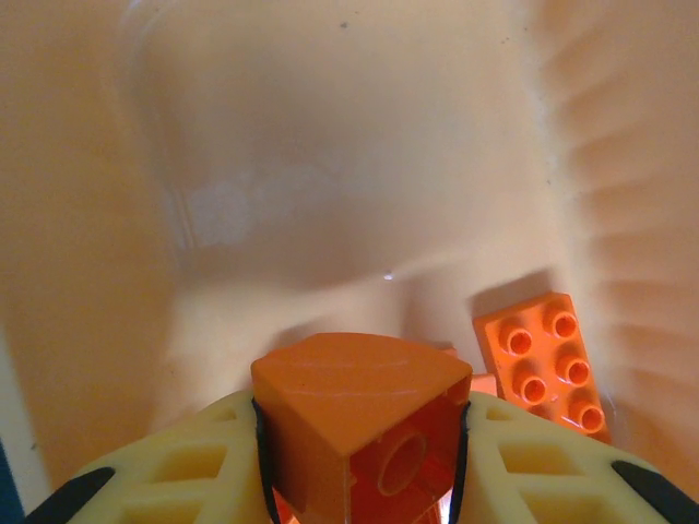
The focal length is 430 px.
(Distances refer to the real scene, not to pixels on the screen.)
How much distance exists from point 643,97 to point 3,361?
0.502ft

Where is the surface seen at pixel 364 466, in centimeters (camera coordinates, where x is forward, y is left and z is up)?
(6.8, -0.2, -3.3)

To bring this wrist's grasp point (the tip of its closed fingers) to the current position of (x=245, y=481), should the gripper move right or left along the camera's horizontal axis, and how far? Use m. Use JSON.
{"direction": "left", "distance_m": 0.019}

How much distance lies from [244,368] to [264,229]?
1.75 inches

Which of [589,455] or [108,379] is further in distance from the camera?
[108,379]

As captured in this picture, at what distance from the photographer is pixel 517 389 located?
13.2 cm

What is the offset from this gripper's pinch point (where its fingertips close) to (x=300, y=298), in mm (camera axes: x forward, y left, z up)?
(43, 19, 23)

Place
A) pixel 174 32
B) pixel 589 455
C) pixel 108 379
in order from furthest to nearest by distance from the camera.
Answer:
pixel 174 32
pixel 108 379
pixel 589 455

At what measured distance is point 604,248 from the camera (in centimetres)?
13.0

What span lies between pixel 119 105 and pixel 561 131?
135mm

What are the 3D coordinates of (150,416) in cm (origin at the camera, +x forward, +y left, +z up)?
(11.9, 5.7, -4.3)

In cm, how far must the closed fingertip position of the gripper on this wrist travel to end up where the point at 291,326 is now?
5.0

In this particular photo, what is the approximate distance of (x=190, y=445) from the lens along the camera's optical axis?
70 mm

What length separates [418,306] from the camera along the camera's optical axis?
0.461 feet

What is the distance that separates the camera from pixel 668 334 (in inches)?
4.55

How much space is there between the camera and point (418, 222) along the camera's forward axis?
0.14m

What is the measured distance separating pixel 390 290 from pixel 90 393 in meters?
0.09

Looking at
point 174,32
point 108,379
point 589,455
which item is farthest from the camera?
point 174,32

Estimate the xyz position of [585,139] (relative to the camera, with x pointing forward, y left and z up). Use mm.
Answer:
(126, -69, 37)

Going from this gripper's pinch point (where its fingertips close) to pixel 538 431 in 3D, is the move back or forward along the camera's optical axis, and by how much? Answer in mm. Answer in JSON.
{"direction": "back", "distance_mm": 22}

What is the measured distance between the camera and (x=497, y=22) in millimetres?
136

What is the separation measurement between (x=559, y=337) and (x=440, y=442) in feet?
0.24

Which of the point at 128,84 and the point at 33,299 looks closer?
the point at 33,299

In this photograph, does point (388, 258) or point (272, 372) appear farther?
point (388, 258)

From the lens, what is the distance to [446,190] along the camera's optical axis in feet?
0.46

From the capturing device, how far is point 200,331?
0.13 metres

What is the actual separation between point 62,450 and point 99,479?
0.116ft
